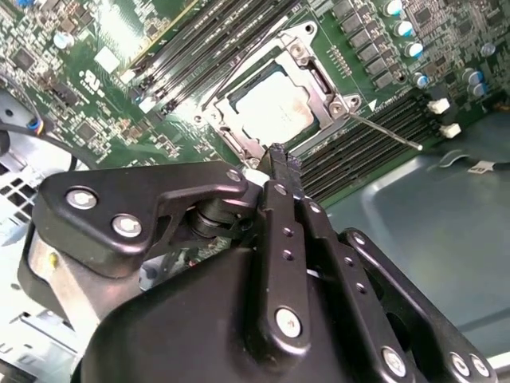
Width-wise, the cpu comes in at 0.047 m.
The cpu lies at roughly 0.210 m from the camera.
